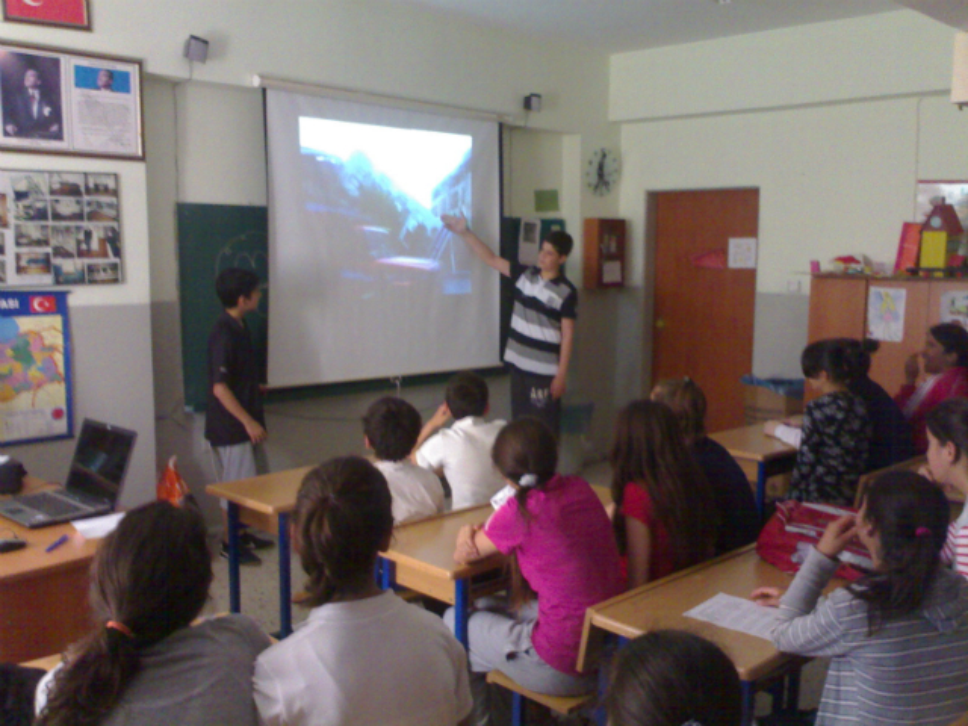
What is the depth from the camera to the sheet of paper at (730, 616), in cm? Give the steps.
Opposite edges: (683, 614), (771, 638)
True size parallel to the image plane ≈ 22.5 cm
Size in the image = √((771 − 683)² + (638 − 614)²) = 91 px
Focal length ≈ 850 px
Distance = focal length × true size / size in the image = 850 × 22.5 / 91 = 210.2 cm
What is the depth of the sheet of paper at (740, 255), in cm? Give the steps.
Opposite edges: (742, 236), (742, 269)
True size parallel to the image plane ≈ 23.2 cm
Size in the image = 269 − 236 = 33 px
Distance = focal length × true size / size in the image = 850 × 23.2 / 33 = 597.6 cm
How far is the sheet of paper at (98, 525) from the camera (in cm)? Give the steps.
Opposite edges: (72, 525), (124, 514)
True size parallel to the image plane ≈ 15.9 cm
Size in the image = √((124 − 72)² + (525 − 514)²) = 53 px
Distance = focal length × true size / size in the image = 850 × 15.9 / 53 = 255.0 cm
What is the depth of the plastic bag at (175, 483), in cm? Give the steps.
Opposite edges: (175, 455), (175, 505)
True size parallel to the image plane ≈ 24.2 cm
Size in the image = 505 − 455 = 50 px
Distance = focal length × true size / size in the image = 850 × 24.2 / 50 = 411.4 cm
